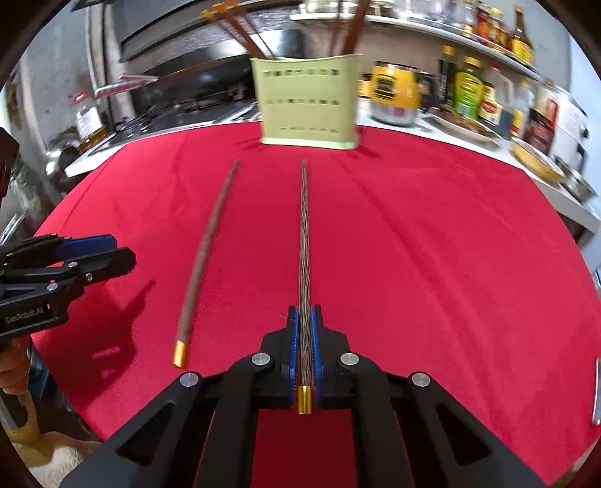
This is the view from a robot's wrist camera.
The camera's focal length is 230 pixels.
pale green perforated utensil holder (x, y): <308, 105>
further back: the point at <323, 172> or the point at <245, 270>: point at <323, 172>
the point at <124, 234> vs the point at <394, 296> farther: point at <124, 234>
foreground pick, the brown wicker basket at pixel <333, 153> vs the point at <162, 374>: not visible
